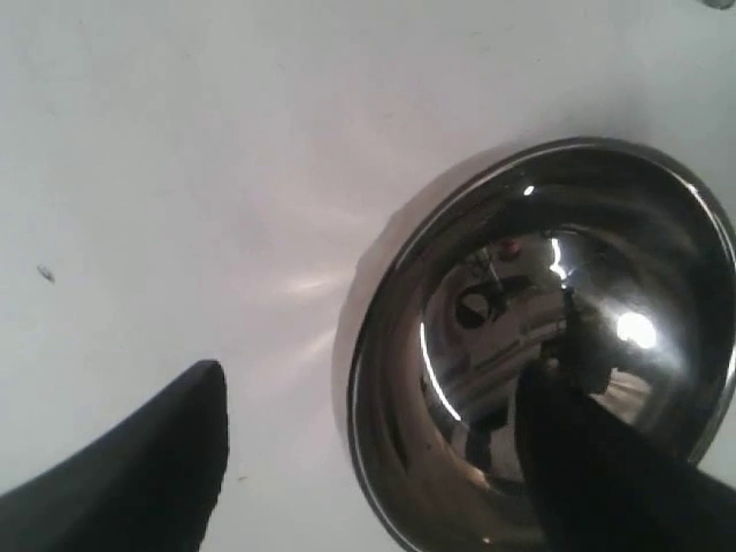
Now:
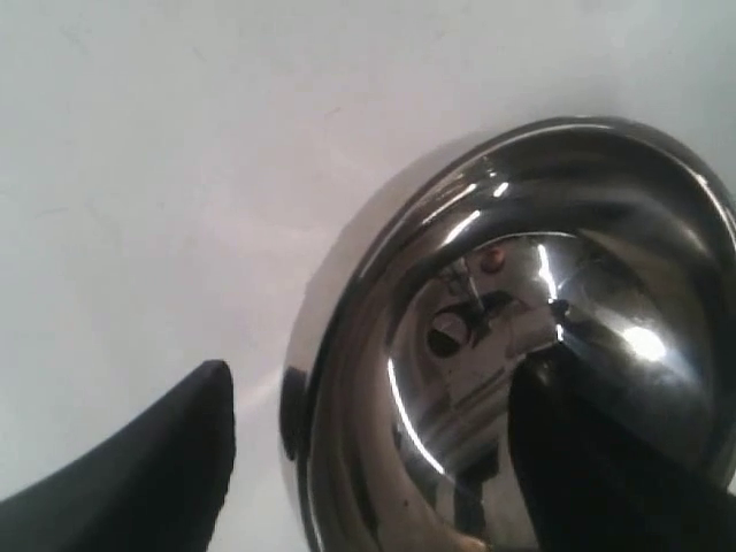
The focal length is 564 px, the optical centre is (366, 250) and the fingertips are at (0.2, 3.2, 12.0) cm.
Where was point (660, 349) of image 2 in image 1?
[652, 332]
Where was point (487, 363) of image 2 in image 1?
[504, 336]
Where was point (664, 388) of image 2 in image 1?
[655, 366]
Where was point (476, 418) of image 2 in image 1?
[491, 379]
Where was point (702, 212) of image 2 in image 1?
[694, 218]
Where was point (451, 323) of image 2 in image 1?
[475, 300]
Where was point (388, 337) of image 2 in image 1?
[420, 310]
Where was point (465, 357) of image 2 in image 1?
[485, 329]
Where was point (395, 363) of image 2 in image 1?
[425, 330]
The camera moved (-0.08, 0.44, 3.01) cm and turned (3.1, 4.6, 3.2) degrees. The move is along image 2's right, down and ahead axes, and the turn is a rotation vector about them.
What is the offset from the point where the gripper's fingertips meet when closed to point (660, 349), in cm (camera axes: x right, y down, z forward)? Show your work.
In image 1: (652, 332)
Lens distortion: small
Without the rotation = (652, 332) rotated by (-3.1, -4.6, -3.2) degrees = (604, 345)
Shift in x = 604 − 660 = -56 px
Pixels from centre = 604 − 366 = 238 px
Depth = (focal length × move right − pixels from centre × move ahead) ÷ shift = (564 × (-0.08) − 238 × 3.01) ÷ (-56) = (-45.12 − 716.38) ÷ (-56) = -761.5 ÷ (-56) = 13.6 cm
Right of the camera = (x − centre x) × depth ÷ focal length = (660 − 366) × 13.6 ÷ 564 = 7.1 cm
Down from the camera = (y − centre y) × depth ÷ focal length = (349 − 250) × 13.6 ÷ 564 = 2.4 cm
Offset = (right, down, depth) − fingertips = (7.1, 2.4, 13.6) − (0.2, 3.2, 12.0) = (6.9, -0.8, 1.6) cm
If I closed now, would that point be between the fingertips? no
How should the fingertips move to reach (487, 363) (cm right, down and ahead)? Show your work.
In image 1: (504, 336)
Lens distortion: small
Without the rotation = (504, 336) rotated by (-3.1, -4.6, -3.2) degrees = (463, 359)
Shift in x = 463 − 487 = -24 px
Pixels from centre = 463 − 366 = 97 px
Depth = (focal length × move right − pixels from centre × move ahead) ÷ shift = (564 × (-0.08) − 97 × 3.01) ÷ (-24) = (-45.12 − 291.97) ÷ (-24) = -337.09 ÷ (-24) = 14.0 cm
Right of the camera = (x − centre x) × depth ÷ focal length = (487 − 366) × 14.0 ÷ 564 = 3.0 cm
Down from the camera = (y − centre y) × depth ÷ focal length = (363 − 250) × 14.0 ÷ 564 = 2.8 cm
Offset = (right, down, depth) − fingertips = (3.0, 2.8, 14.0) − (0.2, 3.2, 12.0) = (2.8, -0.4, 2.0) cm
If I closed now, would that point be between the fingertips? no
